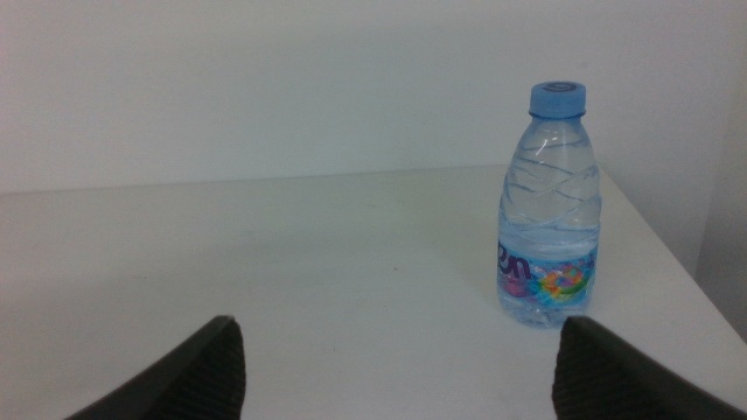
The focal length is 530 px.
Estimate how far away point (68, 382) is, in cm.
36.9
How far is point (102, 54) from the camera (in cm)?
59.9
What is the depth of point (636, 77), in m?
0.58
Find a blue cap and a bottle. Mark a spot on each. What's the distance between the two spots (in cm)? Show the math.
Blue cap: at (558, 97), depth ≈ 31.2 cm
Bottle: at (551, 200), depth ≈ 33.5 cm
Offset in the image plane ≈ 6.0 cm
Depth offset = 33.5 − 31.2 = 2.3 cm
Total distance = √(offset in the image plane² + depth offset²) = √(6.0² + 2.3²) = 6.4 cm
